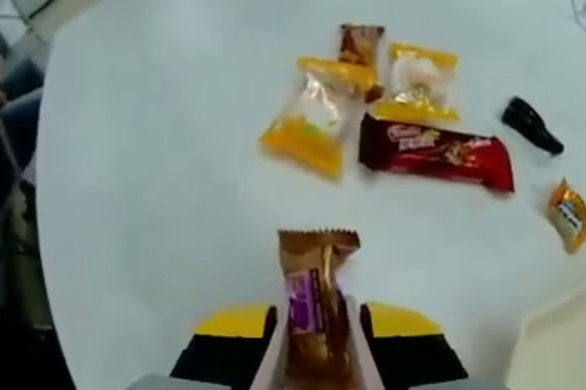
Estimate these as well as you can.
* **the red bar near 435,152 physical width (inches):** 1.1
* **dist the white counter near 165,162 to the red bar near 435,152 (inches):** 6.7
